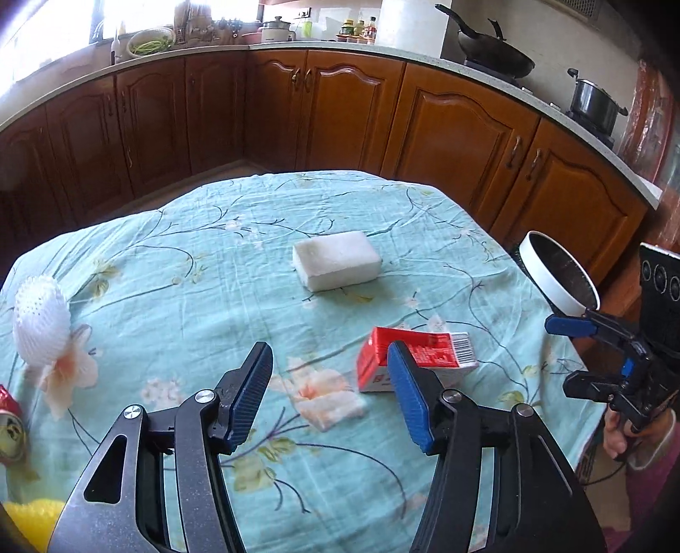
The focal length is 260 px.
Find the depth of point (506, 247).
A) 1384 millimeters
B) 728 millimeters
B
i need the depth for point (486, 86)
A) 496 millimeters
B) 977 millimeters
A
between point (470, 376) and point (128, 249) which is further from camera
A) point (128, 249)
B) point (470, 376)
A
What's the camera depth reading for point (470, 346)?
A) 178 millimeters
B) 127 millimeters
A
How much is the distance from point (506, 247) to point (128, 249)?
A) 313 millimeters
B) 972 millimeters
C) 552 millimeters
B
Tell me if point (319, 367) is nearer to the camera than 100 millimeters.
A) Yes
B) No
B
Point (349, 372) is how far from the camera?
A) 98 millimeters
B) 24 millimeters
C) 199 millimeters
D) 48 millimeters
C
